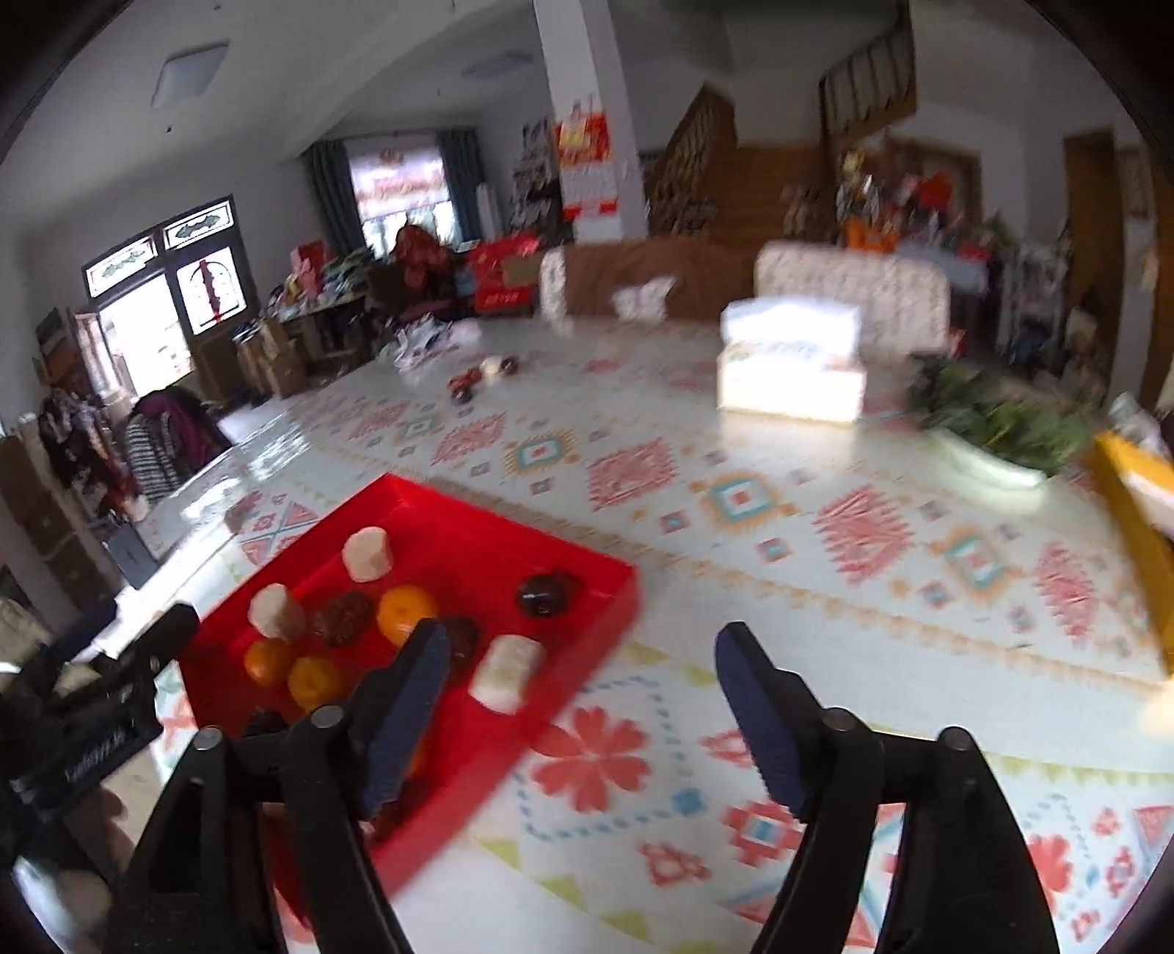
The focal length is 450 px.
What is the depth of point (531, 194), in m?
2.51
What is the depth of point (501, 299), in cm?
264.7
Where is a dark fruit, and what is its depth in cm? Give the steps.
Location: (541, 593)
Opposite edges: (516, 595), (568, 595)
Size in the image = 568 - 516 = 52 px
Physical size ~ 2.8 cm
Distance from the camera = focal length * physical size / size in the image = 450 * 2.8 / 52 = 24.2 cm
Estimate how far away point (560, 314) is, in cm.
99.4
